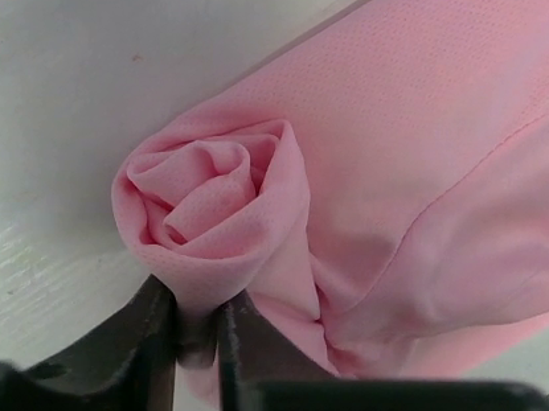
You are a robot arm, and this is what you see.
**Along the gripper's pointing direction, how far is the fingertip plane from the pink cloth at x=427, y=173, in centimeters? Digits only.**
4.0

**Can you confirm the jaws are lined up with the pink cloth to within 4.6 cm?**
no

